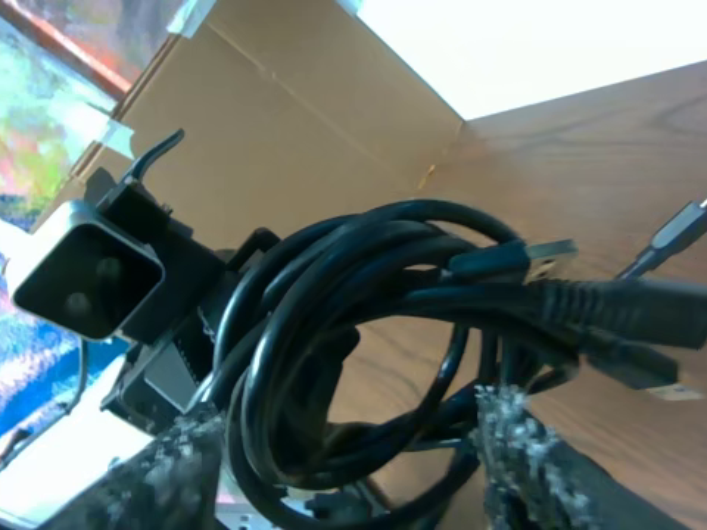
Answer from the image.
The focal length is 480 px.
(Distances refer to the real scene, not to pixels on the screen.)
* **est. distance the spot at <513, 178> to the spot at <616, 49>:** 24.4 cm
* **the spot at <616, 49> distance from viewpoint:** 73.1 cm
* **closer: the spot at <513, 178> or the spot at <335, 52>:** the spot at <513, 178>
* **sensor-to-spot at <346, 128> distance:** 104.1 cm
